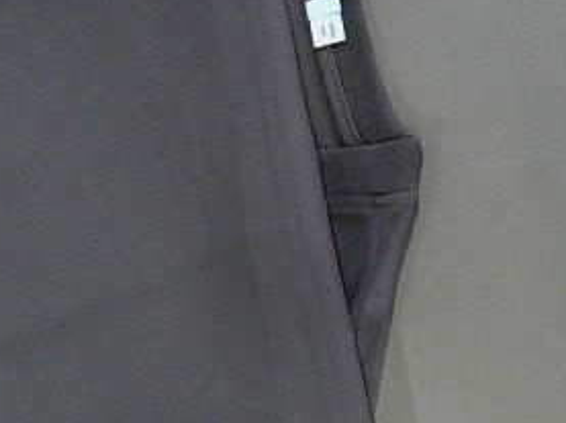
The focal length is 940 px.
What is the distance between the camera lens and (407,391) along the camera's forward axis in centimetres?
32.4

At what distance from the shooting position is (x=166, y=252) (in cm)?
37.1

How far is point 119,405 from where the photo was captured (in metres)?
0.374

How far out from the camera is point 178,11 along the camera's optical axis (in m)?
0.379

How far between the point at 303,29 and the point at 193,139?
0.060 meters

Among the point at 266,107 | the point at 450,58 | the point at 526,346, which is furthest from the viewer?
the point at 266,107

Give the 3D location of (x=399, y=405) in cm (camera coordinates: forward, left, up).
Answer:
(32.5, -4.0, -6.8)

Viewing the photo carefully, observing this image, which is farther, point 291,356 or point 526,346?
point 291,356

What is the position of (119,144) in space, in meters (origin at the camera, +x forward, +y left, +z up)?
(0.386, 0.065, 0.027)

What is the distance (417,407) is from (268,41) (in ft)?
0.478

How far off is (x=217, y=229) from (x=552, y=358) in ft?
0.439

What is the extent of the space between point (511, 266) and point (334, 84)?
0.092 m

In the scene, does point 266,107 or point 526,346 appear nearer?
point 526,346

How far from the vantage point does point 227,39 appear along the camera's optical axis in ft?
1.203

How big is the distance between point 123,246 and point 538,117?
0.169m

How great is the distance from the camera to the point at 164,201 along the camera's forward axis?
1.226 ft

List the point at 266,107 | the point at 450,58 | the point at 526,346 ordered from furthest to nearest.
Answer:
the point at 266,107, the point at 450,58, the point at 526,346

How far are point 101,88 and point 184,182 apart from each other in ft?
0.187

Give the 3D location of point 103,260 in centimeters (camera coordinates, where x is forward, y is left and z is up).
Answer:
(38.4, 7.1, -2.0)

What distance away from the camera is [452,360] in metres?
0.318

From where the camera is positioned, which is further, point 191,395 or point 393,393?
point 191,395

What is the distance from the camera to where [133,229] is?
1.243ft

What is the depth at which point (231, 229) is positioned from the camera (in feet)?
1.177
